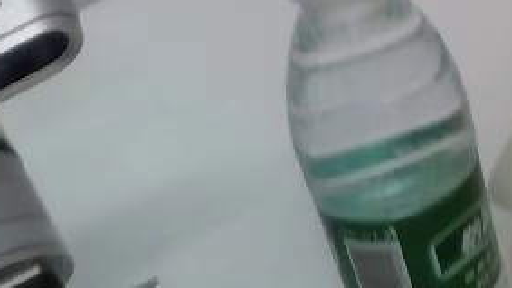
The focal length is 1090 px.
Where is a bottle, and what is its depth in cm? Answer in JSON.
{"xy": [389, 194], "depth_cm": 37.3}
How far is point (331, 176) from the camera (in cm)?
37.8
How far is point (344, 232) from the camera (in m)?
0.39
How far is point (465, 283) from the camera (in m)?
0.40
